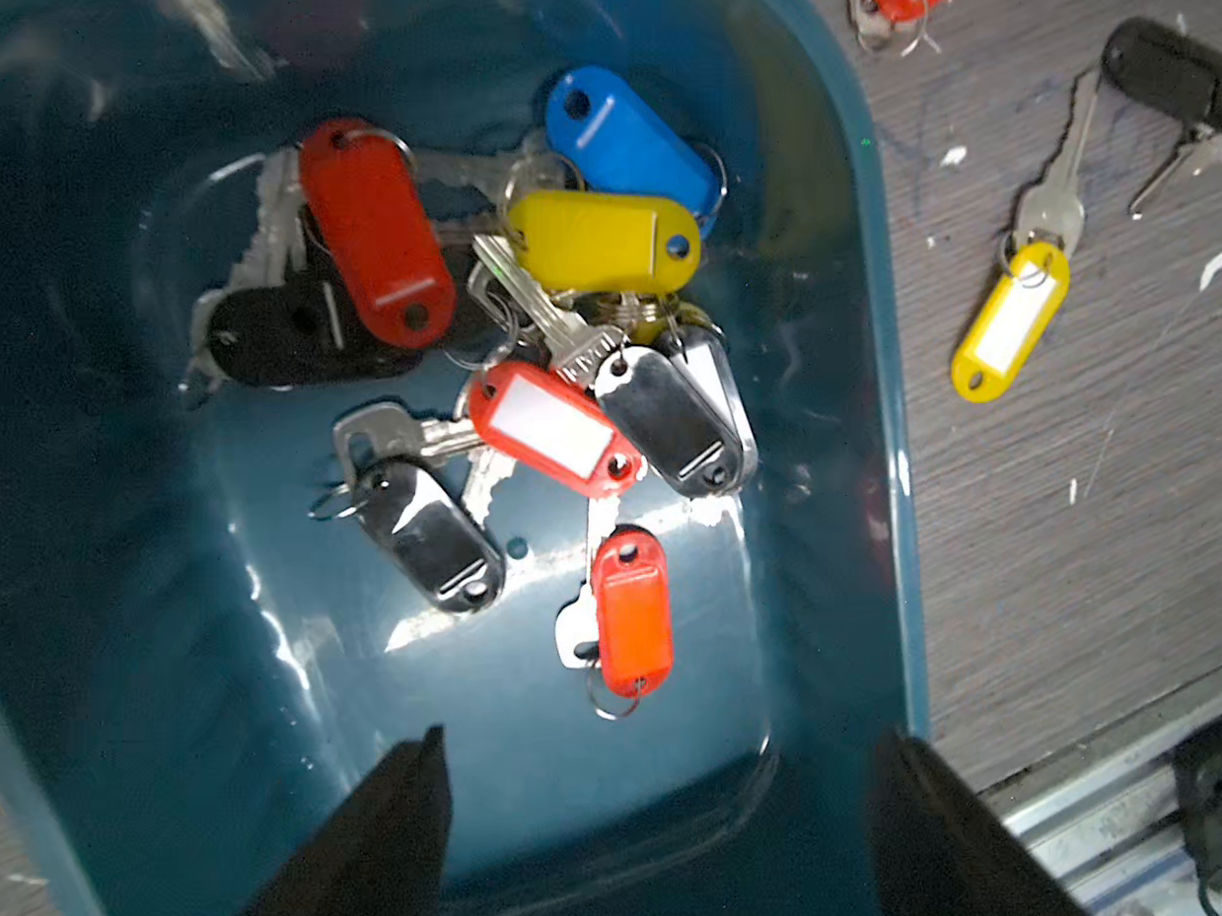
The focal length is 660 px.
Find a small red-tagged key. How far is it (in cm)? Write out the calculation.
Position in the image: (355, 176)
Edges: (330, 250), (425, 216)
Apparent span = sqrt((425 - 330)^2 + (250 - 216)^2) = 101 px
True span ≈ 2.2 cm
Distance = focal length * true span / apparent span = 660 * 2.2 / 101 = 14.4 cm
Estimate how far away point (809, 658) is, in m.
0.183
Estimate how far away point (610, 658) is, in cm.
19.2
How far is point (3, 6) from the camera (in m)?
0.086
